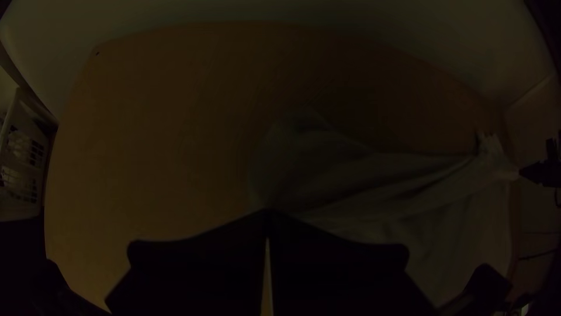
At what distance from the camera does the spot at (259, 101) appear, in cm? Roughly 19.3 cm.
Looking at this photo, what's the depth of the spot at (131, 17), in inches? Approximately 7.7 in.
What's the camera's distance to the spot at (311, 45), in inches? Maybe 9.0 in.
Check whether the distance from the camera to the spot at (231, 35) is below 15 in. Yes.
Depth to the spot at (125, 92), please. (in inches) The spot at (125, 92) sits about 7.2 in away.
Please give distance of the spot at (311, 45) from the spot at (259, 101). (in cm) Straight line: 11.9 cm.
